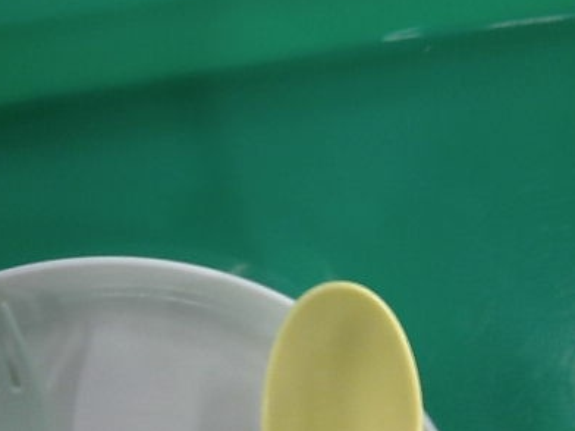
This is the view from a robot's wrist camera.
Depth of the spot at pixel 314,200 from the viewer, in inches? Maybe 7.1 in.
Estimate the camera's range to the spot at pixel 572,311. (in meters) Somewhere near 0.181 m.
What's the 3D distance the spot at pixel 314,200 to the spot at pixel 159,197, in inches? Looks like 1.6 in.
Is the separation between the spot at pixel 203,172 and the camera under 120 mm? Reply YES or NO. NO
